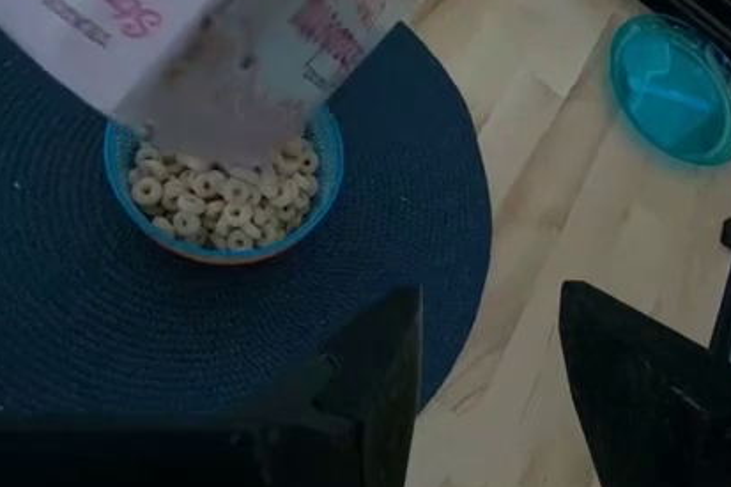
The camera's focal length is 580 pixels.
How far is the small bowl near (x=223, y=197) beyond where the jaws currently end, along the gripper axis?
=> 0.186 m
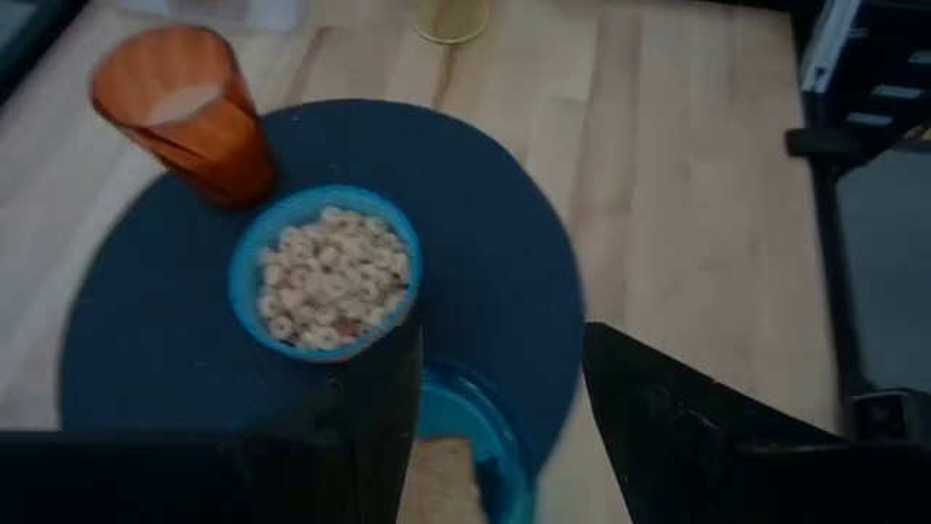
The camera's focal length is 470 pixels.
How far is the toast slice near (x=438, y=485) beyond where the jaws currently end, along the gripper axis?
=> 0.130 m
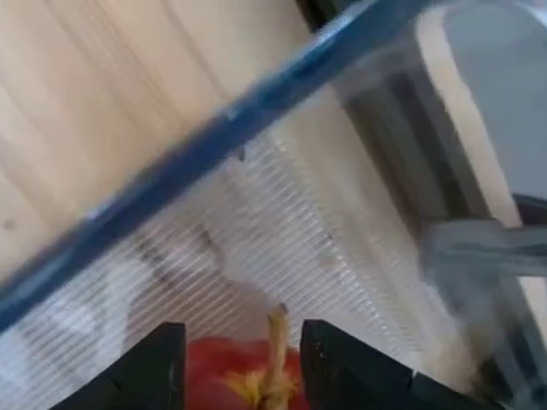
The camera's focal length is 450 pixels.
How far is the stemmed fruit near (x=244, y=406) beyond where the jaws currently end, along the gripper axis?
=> 0.015 m
